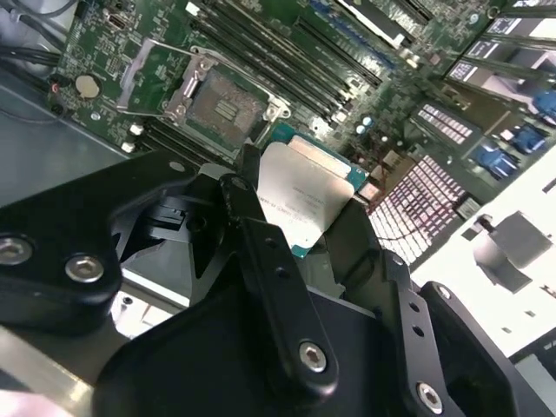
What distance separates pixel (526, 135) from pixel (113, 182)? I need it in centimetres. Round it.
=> 24 centimetres
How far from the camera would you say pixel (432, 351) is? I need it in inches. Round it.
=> 3 inches
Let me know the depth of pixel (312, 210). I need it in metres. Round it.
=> 0.15 metres
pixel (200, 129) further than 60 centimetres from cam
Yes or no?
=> no
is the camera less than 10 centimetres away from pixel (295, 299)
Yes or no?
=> yes
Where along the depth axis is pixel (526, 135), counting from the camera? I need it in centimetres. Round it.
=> 21 centimetres
